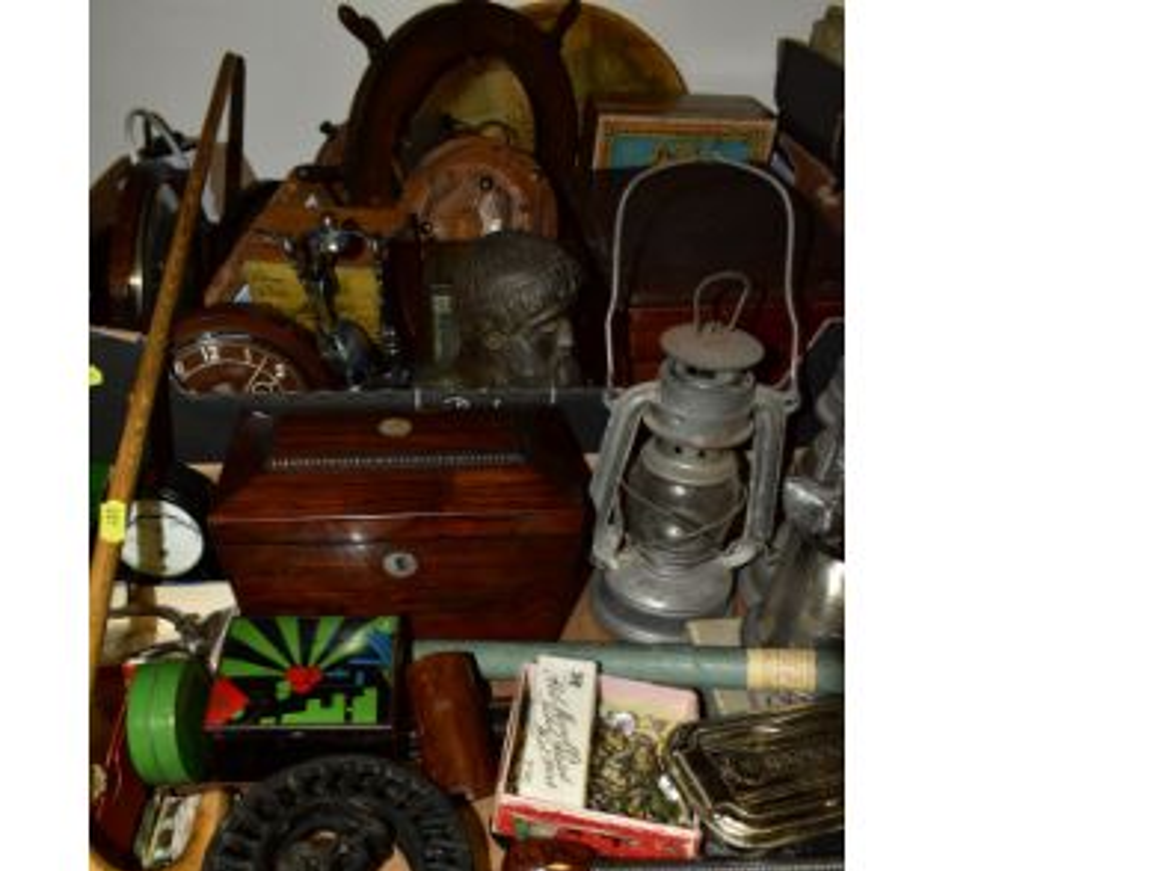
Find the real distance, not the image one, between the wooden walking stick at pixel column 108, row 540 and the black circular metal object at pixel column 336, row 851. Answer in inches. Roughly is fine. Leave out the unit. 11
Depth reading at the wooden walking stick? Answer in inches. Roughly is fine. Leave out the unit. 39
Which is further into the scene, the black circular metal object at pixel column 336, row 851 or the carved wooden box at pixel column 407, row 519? carved wooden box
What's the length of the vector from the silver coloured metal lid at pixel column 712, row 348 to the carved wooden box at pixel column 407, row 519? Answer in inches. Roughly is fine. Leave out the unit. 11
